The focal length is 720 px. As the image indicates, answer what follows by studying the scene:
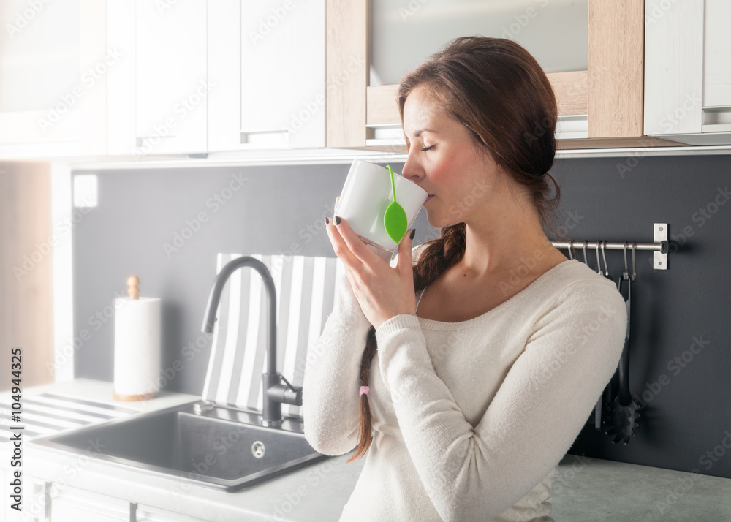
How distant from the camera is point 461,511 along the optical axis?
876mm

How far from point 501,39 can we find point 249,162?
124 cm

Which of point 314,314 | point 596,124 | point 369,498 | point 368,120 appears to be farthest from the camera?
point 314,314

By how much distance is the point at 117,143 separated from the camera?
1.88 m

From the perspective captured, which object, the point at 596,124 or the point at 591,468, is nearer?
the point at 596,124

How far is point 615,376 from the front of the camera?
5.24 feet

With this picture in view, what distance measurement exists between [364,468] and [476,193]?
0.45 m

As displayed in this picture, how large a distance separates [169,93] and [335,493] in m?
1.02

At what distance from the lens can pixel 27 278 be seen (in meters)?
2.54

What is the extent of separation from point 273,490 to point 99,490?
0.40m

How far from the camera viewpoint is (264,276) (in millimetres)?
1957

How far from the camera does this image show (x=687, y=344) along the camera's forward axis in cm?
155

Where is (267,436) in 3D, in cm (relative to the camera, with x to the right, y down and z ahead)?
(-26, 46, 189)

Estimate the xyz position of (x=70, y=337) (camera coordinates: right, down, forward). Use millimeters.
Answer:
(-1069, 277, 2604)

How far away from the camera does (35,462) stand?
1.65 metres

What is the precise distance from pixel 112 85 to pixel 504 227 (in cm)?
124

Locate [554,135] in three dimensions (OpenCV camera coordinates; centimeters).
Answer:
(28, -19, 107)

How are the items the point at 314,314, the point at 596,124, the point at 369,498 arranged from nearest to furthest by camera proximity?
the point at 369,498 → the point at 596,124 → the point at 314,314

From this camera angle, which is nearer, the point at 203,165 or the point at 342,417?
the point at 342,417

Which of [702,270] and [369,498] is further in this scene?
[702,270]

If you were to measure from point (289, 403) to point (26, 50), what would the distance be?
4.33ft

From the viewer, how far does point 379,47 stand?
4.86ft

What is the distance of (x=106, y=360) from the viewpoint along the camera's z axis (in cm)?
254
